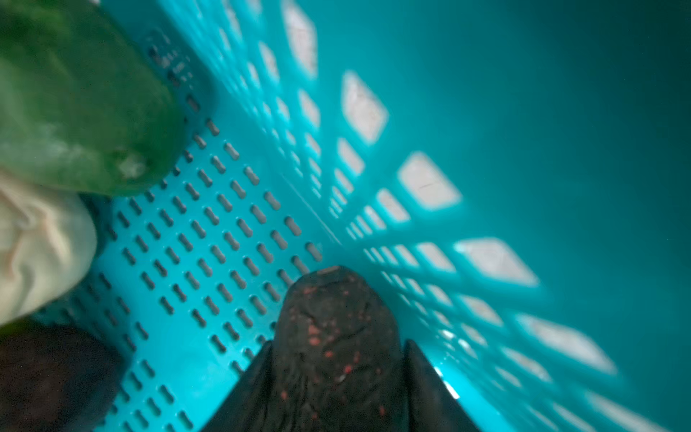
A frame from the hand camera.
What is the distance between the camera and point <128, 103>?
approximately 7.3 cm
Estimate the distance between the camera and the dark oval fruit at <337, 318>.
approximately 7.1 cm
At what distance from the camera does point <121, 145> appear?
approximately 7.3 cm
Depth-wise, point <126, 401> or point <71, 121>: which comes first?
point <71, 121>
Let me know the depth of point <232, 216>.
approximately 11.7 cm
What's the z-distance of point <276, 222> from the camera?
approximately 11.5 cm
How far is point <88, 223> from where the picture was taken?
approximately 11.2 cm
